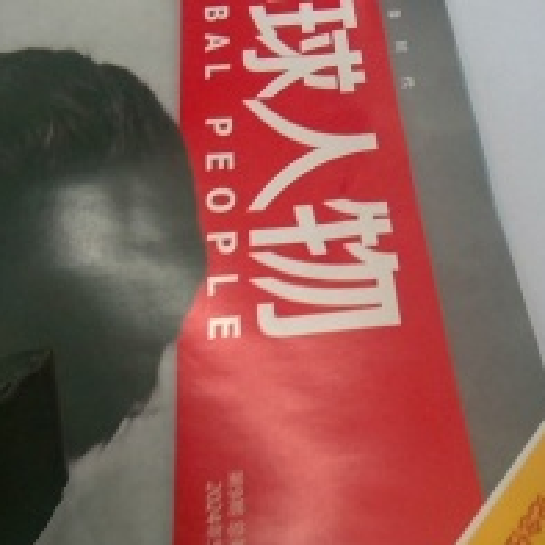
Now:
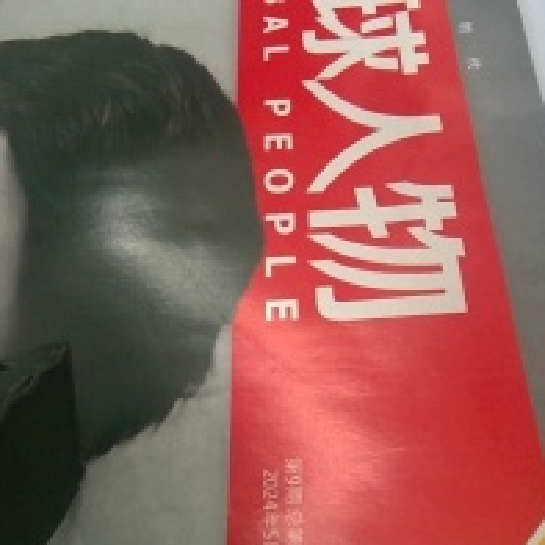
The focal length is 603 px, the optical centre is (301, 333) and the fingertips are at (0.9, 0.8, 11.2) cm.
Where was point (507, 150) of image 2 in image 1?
[440, 167]
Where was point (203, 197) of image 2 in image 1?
[147, 217]
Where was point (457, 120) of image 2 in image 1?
[393, 138]
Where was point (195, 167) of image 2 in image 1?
[138, 187]
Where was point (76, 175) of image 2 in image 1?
[20, 197]
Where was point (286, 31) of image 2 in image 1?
[227, 50]
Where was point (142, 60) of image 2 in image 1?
[84, 79]
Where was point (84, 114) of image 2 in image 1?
[27, 134]
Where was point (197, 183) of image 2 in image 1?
[141, 204]
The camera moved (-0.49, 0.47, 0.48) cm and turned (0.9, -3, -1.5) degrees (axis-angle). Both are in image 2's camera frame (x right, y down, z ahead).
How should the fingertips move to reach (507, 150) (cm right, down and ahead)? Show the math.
Match in image 1: (440, 167)
Lens distortion: small
Corrected for the turn = (440, 167) rotated by (-0.9, 3, 1.5) degrees = (477, 179)
Disparity in x = 477 - 507 = -30 px
Pixels from centre = 477 - 301 = 176 px
Depth = (focal length × move right - pixels from centre × move ahead) / disparity = (603 × (-0.49) - 176 × 0.48) / (-30) = (-295.47 - 84.48) / (-30) = -379.95 / (-30) = 12.7 cm
Right of the camera = (x - centre x) × depth / focal length = (507 - 301) × 12.7 / 603 = 4.3 cm
Down from the camera = (y - centre y) × depth / focal length = (150 - 333) × 12.7 / 603 = -3.9 cm
From the fingertips = (right, down, depth) - fingertips = (4.3, -3.9, 12.7) - (0.9, 0.8, 11.2) = (3.4, -4.7, 1.5) cm
Is that point where the fingertips would close? no
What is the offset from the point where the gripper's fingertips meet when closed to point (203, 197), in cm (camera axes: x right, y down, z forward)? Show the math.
Match in image 1: (147, 217)
Lens distortion: small
Corrected for the turn = (147, 217) rotated by (-0.9, 3, 1.5) degrees = (184, 225)
Disparity in y = 225 - 197 = 28 px
Pixels from centre = 225 - 333 = -108 px
Depth = (focal length × move down - pixels from centre × move ahead) / disparity = (603 × 0.47 - (-108) × 0.48) / 28 = (283.41 - (-51.84)) / 28 = 335.25 / 28 = 12.0 cm
Right of the camera = (x - centre x) × depth / focal length = (203 - 301) × 12.0 / 603 = -2.0 cm
Down from the camera = (y - centre y) × depth / focal length = (197 - 333) × 12.0 / 603 = -2.7 cm
From the fingertips = (right, down, depth) - fingertips = (-2.0, -2.7, 12.0) - (0.9, 0.8, 11.2) = (-2.9, -3.5, 0.8) cm
Is that point where the fingertips would close? no
